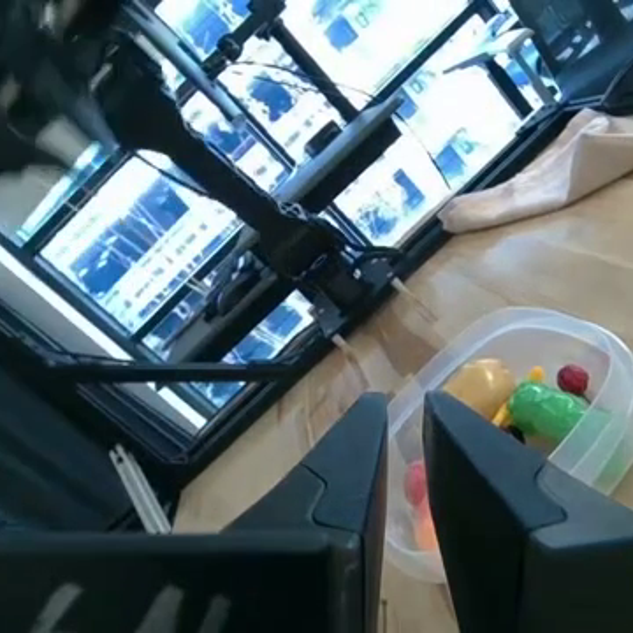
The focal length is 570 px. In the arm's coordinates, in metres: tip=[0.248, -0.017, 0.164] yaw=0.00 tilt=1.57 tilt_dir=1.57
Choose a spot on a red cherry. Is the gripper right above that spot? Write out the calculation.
Red cherry: at (574, 378)
Where the gripper would land: below the image
Offset right in the image ~ 0.027 m
Offset up in the image ~ 0.223 m
Image right, in the arm's axes = (cos(yaw), sin(yaw)) = (cos(0.00), sin(0.00)) = (1.000, 0.000)
Image up, in the arm's axes = (-sin(yaw), cos(yaw)) = (0.000, 1.000)
Move = offset right * image right + offset up * image up = 0.027 * (1.000, 0.000) + 0.223 * (0.000, 1.000) = (0.027, 0.223) m
New position = tip + move = (0.248, -0.017) + (0.027, 0.223) = (0.275, 0.206) m
Length of the move = sqrt(0.027**2 + 0.223**2) = 0.225 m
Lined up (within 0.02 m)? 0.225 >= 0.02, so no
